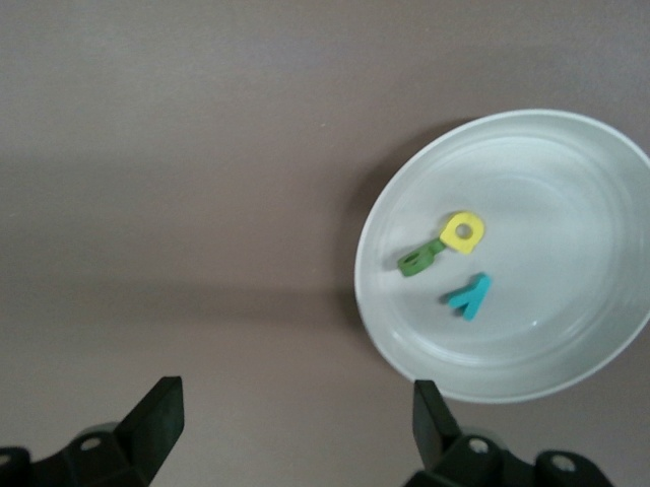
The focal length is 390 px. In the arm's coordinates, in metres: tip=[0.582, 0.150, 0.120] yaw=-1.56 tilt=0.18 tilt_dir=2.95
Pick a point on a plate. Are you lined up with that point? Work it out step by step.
Plate: at (556, 183)
Spot straight below the gripper: (316, 279)
Gap right in the picture ≈ 0.155 m
Gap up in the picture ≈ 0.069 m
Picture right, in the arm's axes = (cos(yaw), sin(yaw)) = (cos(-1.56), sin(-1.56)) = (0.011, -1.000)
Picture up, in the arm's axes = (-sin(yaw), cos(yaw)) = (1.000, 0.011)
Move = gap right * picture right + gap up * picture up = 0.155 * (0.011, -1.000) + 0.069 * (1.000, 0.011) = (0.071, -0.154) m
Goal = tip + move = (0.582, 0.150) + (0.071, -0.154) = (0.653, -0.004) m
Length of the move = sqrt(0.071^2 + (-0.154)^2) = 0.170 m
Lined up (within 0.02 m)? 0.170 >= 0.02, so no
